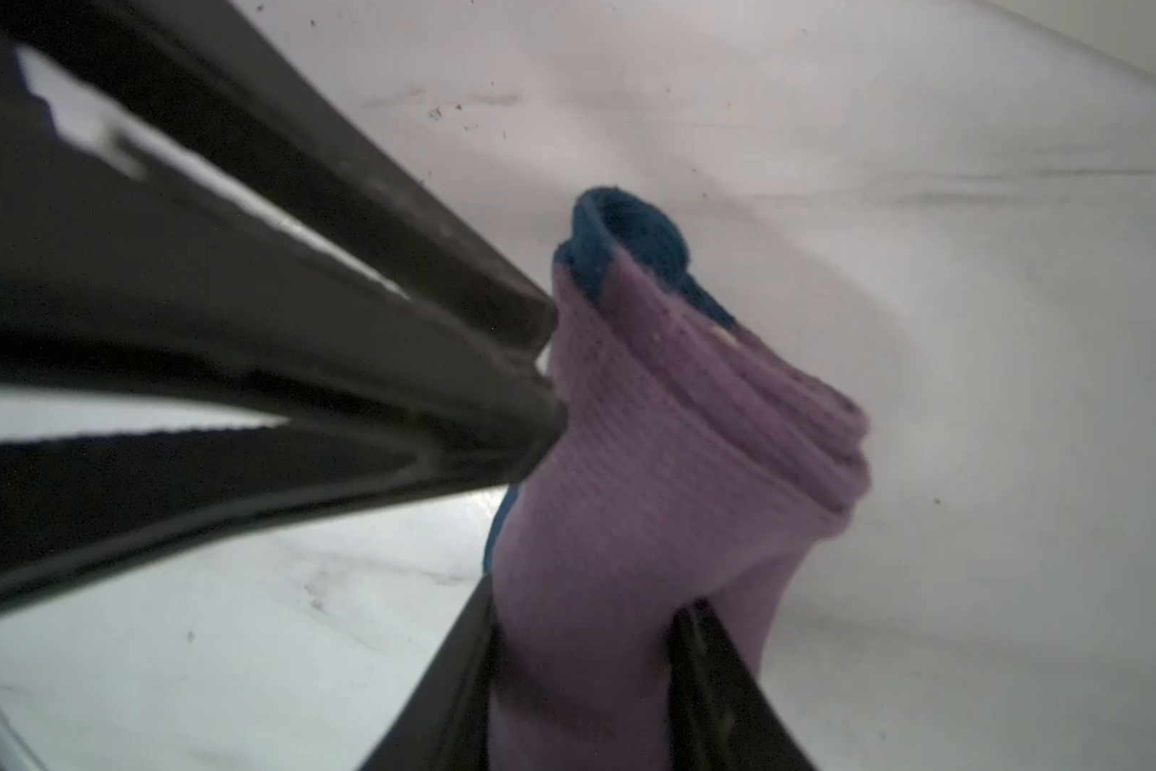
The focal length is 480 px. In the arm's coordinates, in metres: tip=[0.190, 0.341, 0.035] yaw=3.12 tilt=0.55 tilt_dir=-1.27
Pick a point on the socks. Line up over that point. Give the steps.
Socks: pixel (655, 452)
Spot straight below the gripper: (577, 599)
Offset right in the picture: about 0.016 m
Offset up in the picture: about 0.032 m
Picture right, in the arm's axes = (cos(yaw), sin(yaw)) = (cos(3.12), sin(3.12)) = (-1.000, 0.022)
Picture up, in the arm's axes = (-sin(yaw), cos(yaw)) = (-0.022, -1.000)
Move = offset right * picture right + offset up * picture up = 0.016 * (-1.000, 0.022) + 0.032 * (-0.022, -1.000) = (-0.017, -0.032) m
Target = tip + move = (0.190, 0.341) + (-0.017, -0.032) = (0.173, 0.309) m
Distance to move = sqrt((-0.017)^2 + (-0.032)^2) = 0.036 m
Lined up already (within 0.02 m)? 0.036 >= 0.02, so no
